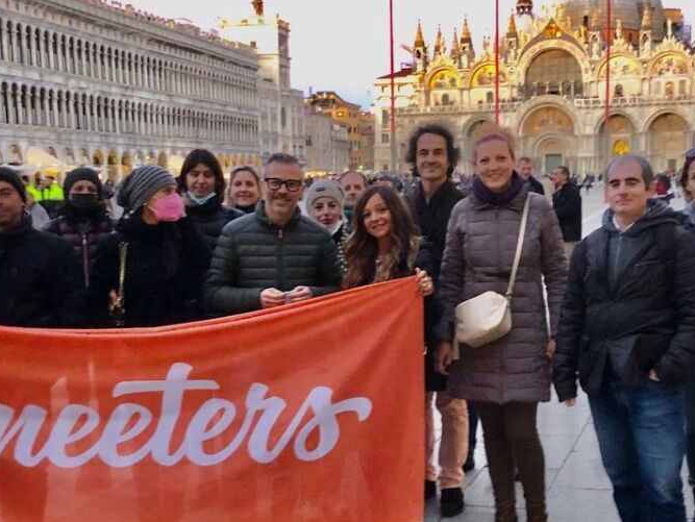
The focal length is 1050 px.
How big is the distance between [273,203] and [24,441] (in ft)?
5.02

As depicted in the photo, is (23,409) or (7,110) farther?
(7,110)

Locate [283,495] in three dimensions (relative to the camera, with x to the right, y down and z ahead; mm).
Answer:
(-281, 1034, 4601)

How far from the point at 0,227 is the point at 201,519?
1.57m

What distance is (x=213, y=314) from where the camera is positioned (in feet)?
16.9

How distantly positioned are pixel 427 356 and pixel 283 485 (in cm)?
94

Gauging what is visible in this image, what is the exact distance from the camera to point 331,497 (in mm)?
4612

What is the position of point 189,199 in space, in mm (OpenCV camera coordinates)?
(-956, -369, 6410)

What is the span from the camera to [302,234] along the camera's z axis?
490 centimetres

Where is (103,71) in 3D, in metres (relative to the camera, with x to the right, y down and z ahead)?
(-17.44, -13.53, 76.53)

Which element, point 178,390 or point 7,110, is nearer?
point 178,390

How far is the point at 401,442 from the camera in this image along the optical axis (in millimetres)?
4659

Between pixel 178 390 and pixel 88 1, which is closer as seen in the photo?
pixel 178 390

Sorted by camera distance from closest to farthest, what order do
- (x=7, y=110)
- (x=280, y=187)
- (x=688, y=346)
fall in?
(x=688, y=346)
(x=280, y=187)
(x=7, y=110)

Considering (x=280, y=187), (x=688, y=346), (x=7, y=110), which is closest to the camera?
(x=688, y=346)

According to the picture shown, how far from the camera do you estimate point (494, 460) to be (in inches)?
192

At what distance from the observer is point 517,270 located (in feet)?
15.2

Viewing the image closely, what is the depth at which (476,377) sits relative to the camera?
15.4 ft

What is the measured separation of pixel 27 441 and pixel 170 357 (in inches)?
29.4

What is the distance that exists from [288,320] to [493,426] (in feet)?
3.55

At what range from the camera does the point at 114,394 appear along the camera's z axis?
182 inches

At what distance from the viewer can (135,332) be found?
15.1 feet

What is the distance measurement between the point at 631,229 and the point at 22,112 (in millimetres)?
66513
